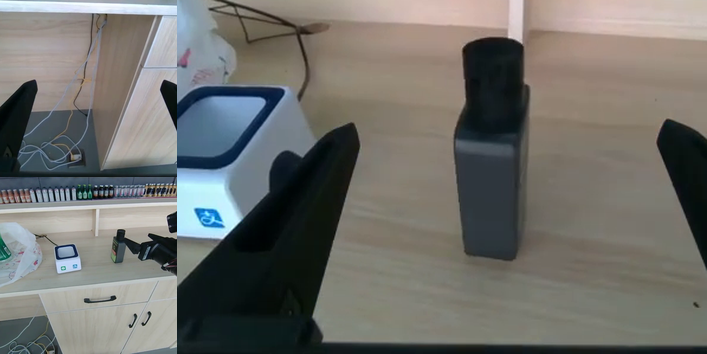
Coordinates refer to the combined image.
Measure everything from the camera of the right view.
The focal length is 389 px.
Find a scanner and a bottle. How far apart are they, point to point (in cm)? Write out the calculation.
Scanner: at (196, 155), depth ≈ 26.5 cm
Bottle: at (490, 180), depth ≈ 21.2 cm
Difference across the image ≈ 20.3 cm
Depth difference = 26.5 − 21.2 = 5.3 cm
Straight-line distance = √(difference across the image² + depth difference²) = √(20.3² + 5.3²) = 21.0 cm
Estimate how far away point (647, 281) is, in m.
0.244
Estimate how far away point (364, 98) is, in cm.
43.8
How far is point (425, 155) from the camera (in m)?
0.353
